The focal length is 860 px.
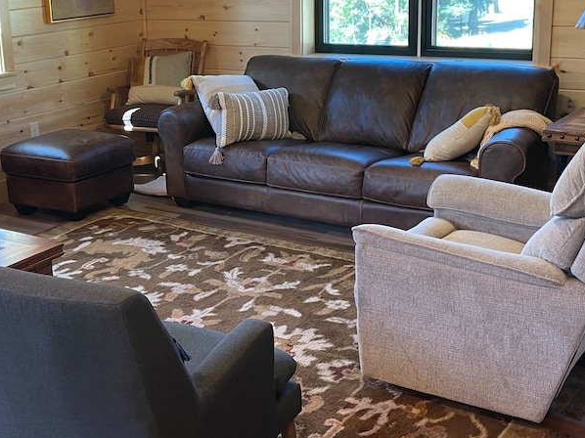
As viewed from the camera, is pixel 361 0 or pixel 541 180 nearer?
pixel 541 180

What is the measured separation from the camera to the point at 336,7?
232 inches

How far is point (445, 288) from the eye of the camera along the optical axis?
2.93 metres

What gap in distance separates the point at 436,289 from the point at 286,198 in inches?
82.9

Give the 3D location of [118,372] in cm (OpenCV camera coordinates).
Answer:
(-38, 34, 187)

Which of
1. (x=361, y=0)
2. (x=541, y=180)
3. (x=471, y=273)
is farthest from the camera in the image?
(x=361, y=0)

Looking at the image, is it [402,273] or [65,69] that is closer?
[402,273]

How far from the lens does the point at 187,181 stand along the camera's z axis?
5.27m

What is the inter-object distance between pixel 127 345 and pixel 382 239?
1.36 meters

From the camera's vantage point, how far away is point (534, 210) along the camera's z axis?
10.8 ft

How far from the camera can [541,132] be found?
4496 millimetres

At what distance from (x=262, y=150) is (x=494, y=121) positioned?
129 centimetres

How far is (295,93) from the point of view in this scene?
17.8 feet

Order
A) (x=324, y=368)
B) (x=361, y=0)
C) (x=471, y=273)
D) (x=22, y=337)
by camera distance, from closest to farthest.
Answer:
(x=22, y=337) < (x=471, y=273) < (x=324, y=368) < (x=361, y=0)

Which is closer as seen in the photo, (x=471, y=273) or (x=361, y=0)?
(x=471, y=273)

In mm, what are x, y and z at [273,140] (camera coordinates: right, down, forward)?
(-117, -477, 5204)

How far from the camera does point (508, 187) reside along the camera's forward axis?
3392 millimetres

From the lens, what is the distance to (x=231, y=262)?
446 centimetres

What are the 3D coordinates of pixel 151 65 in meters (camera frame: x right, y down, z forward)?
(-1.03, -1.12, 6.16)

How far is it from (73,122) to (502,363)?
4.01 m

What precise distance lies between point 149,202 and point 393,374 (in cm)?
274

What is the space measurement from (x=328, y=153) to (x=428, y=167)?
59cm

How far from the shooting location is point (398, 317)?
10.0 ft
